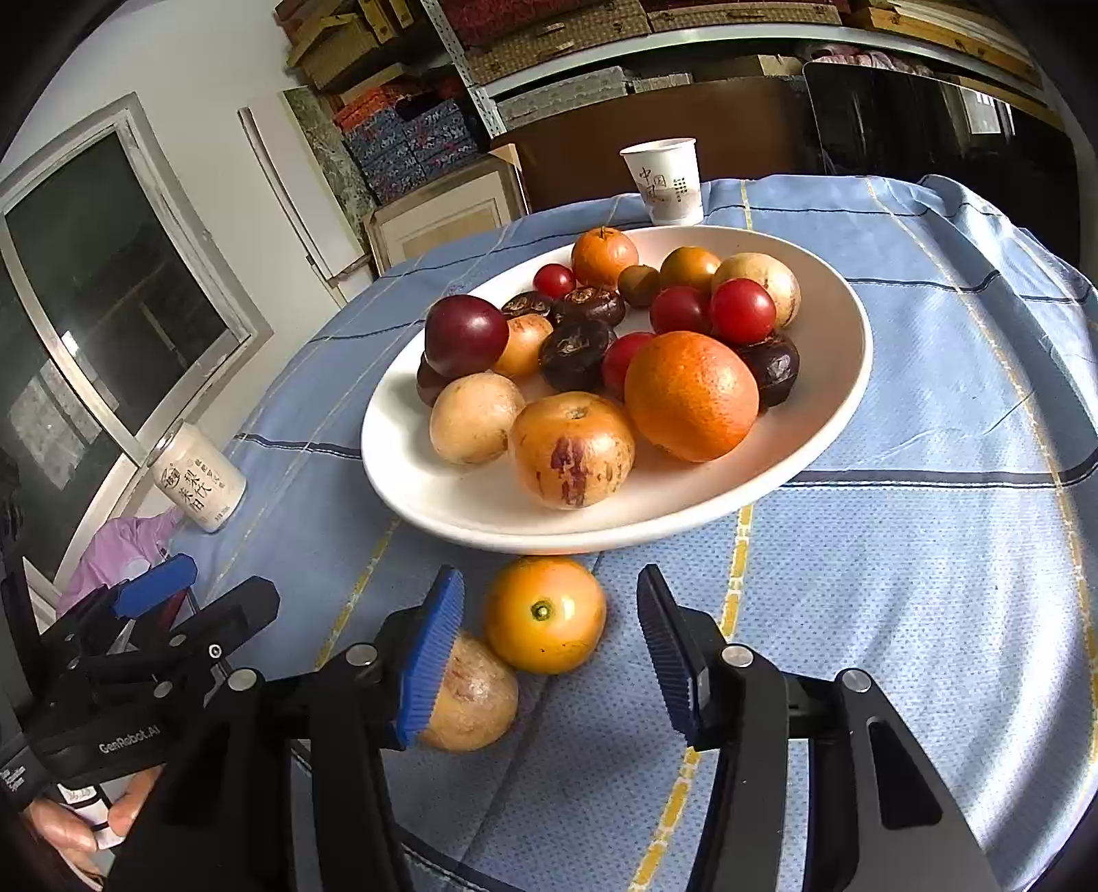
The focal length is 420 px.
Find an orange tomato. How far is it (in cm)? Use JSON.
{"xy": [543, 605], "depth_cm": 10.7}
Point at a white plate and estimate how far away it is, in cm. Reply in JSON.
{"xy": [478, 506], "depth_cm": 17.0}
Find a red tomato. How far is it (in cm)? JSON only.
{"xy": [554, 280], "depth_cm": 25.9}
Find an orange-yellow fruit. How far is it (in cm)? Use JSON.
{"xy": [692, 394], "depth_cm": 12.3}
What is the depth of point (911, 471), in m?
0.120
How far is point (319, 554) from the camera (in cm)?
21.1
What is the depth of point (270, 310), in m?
1.102
